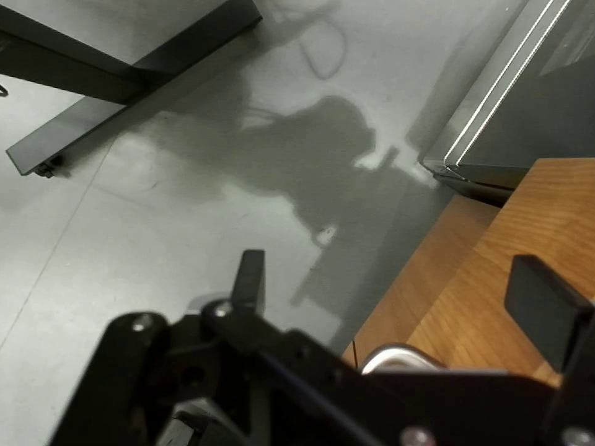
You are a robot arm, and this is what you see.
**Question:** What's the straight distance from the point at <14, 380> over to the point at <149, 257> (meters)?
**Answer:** 0.468

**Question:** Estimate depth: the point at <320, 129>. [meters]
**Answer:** 0.993

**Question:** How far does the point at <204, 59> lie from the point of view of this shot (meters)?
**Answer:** 0.990

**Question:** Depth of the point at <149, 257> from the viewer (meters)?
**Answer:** 1.076

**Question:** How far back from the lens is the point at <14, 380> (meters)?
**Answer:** 1.137

